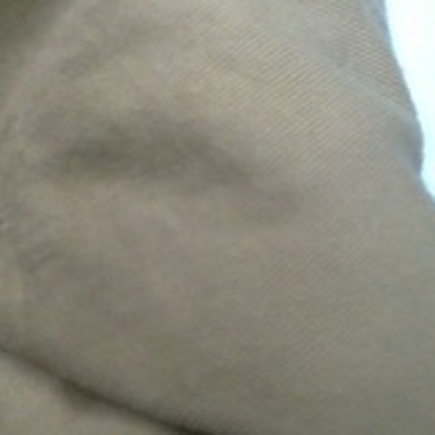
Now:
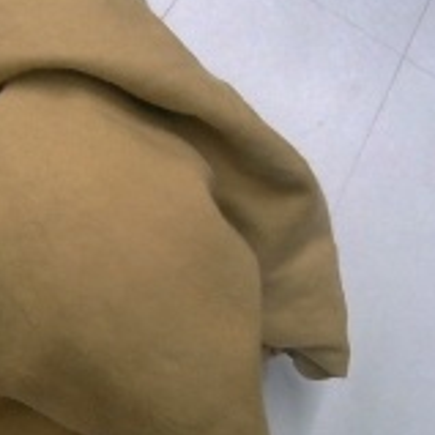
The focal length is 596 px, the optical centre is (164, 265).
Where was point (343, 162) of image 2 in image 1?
out of view
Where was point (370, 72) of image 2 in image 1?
out of view
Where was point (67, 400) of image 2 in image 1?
moved
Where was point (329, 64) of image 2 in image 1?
out of view
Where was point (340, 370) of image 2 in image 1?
out of view
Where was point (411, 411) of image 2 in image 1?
out of view
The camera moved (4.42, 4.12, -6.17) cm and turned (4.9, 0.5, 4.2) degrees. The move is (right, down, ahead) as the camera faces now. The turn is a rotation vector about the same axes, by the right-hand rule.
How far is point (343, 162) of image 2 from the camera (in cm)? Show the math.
Same point in image 1: out of view, so can't triangulate
Depth ~ 22.7 cm
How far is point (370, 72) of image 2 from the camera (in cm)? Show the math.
Same point in image 1: out of view, so can't triangulate
Depth ~ 24.5 cm
